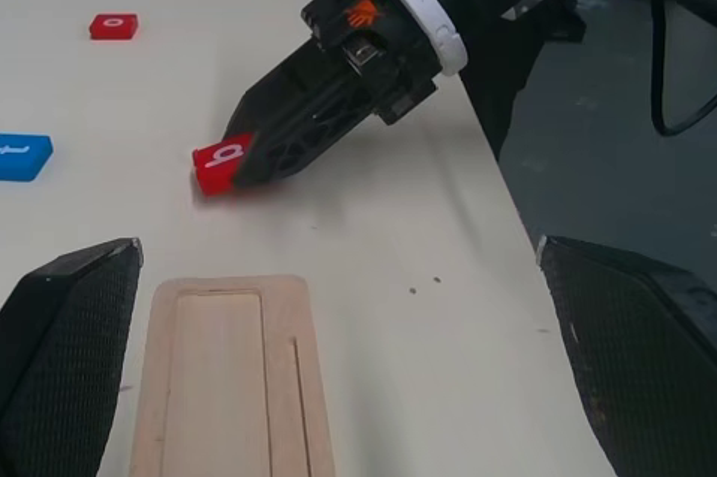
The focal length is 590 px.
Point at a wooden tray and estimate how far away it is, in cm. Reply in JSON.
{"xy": [231, 432], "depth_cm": 20.6}
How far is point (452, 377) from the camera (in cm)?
22.8
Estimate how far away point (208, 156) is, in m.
0.30
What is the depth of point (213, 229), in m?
0.30
